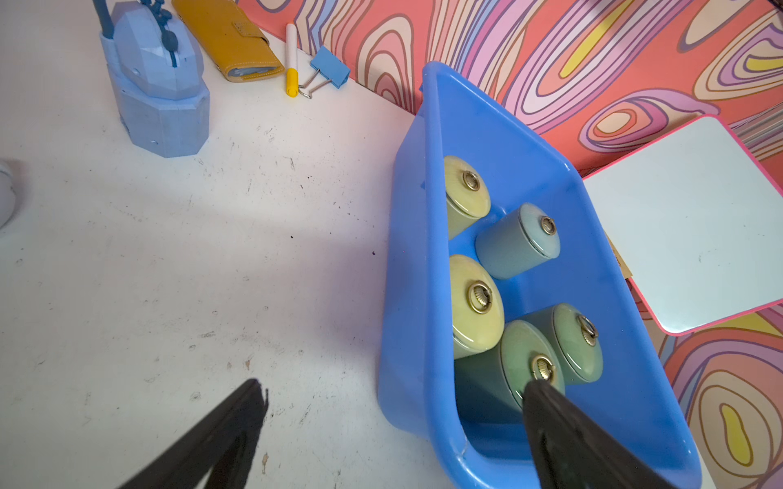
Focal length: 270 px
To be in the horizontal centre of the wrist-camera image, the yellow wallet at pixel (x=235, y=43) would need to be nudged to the right.
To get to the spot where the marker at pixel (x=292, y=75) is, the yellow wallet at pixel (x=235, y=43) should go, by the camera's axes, 5.4 cm right, 1.5 cm down and 3.6 cm forward.
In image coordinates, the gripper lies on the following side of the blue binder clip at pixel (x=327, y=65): right.
